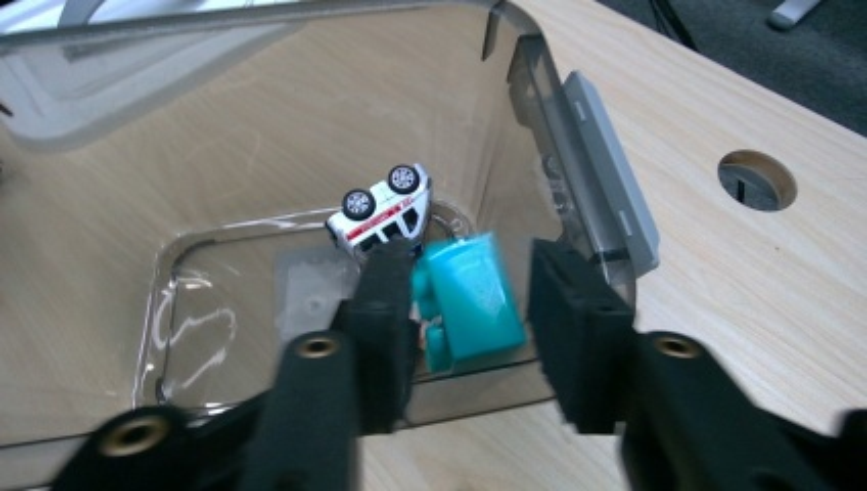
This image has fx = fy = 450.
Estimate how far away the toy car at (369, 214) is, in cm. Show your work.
True size ≈ 5.5 cm
Edges: (325, 221), (428, 206)
Size in pixels = √((428 − 325)² + (221 − 206)²) = 104 px
Depth = focal length × true size ÷ size in pixels = 450 × 5.5 ÷ 104 = 23.8 cm
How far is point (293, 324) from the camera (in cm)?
25.0
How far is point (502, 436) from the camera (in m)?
0.23
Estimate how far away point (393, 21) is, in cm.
18.7
